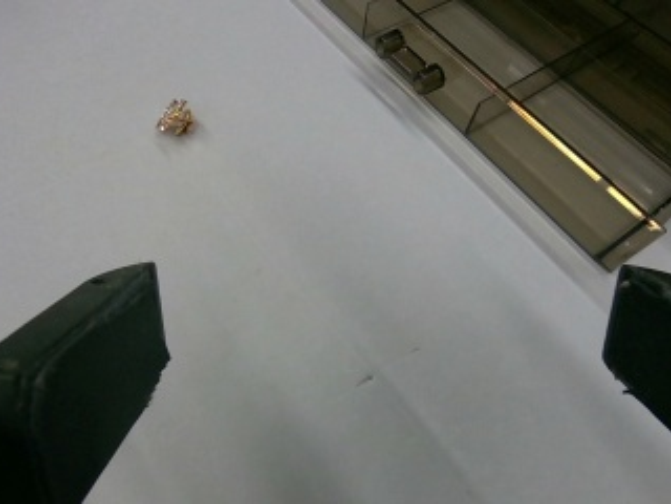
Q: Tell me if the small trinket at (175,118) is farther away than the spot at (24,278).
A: Yes.
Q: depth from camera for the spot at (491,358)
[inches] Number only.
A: 5.7
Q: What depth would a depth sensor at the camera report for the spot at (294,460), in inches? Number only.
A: 5.0
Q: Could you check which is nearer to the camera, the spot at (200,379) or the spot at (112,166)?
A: spot at (200,379)
